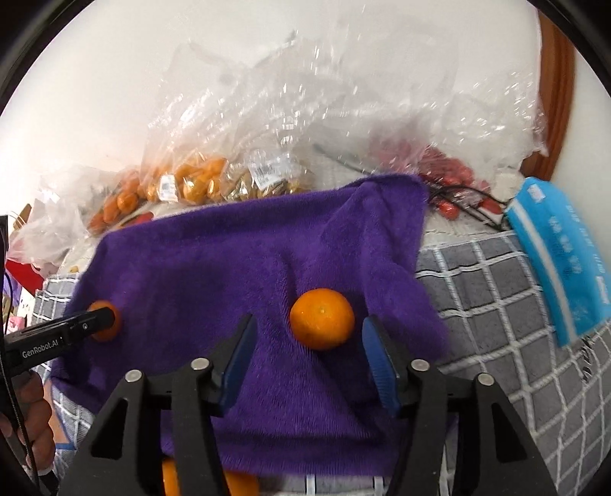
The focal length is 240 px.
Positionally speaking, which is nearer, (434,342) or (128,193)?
(434,342)

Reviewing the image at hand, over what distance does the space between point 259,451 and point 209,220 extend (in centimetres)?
20.4

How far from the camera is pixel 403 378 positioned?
6.7cm

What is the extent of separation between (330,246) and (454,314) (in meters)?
0.112

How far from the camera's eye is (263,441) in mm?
112

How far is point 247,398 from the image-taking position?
132 mm

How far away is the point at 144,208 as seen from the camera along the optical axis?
1.035ft

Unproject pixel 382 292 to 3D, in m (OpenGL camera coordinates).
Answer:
(0.046, -0.021, -0.143)

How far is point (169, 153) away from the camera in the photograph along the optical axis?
0.270 meters

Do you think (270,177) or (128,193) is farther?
(128,193)

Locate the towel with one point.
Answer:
(229,260)

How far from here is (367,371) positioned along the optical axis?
0.134 m

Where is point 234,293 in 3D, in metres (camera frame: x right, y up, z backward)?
(-0.063, -0.028, -0.187)

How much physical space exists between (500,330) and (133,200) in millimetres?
512

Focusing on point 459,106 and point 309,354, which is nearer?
point 309,354

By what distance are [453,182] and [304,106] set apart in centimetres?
17.6

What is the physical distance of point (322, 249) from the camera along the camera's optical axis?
7.55 inches

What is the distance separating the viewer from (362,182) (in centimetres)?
21.3
